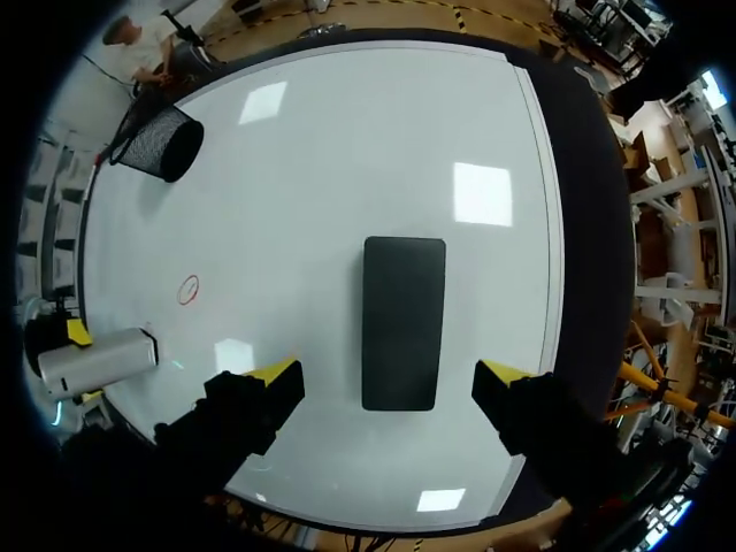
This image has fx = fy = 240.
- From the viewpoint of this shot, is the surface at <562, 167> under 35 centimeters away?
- yes
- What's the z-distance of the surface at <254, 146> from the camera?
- Estimated at 18.1 centimeters.
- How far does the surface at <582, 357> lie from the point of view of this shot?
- I'd estimate 16.6 centimeters.
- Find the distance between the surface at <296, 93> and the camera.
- It's roughly 17.8 centimeters from the lens.
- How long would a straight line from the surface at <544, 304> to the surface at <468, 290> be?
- Roughly 7.1 centimeters.
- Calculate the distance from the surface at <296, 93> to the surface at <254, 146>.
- About 6.9 centimeters.
